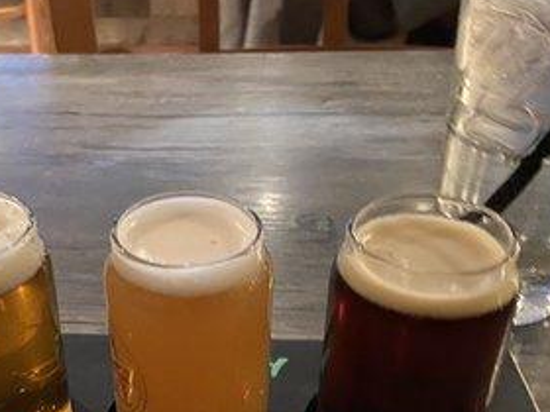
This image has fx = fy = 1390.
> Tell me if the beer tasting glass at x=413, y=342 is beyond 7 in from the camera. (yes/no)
Yes.
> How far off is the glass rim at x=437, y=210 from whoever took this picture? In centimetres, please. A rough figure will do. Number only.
47
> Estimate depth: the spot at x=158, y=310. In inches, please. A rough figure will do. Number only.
17
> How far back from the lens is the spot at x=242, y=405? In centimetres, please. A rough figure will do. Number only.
46
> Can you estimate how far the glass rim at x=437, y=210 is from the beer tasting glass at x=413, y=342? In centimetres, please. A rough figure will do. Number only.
6
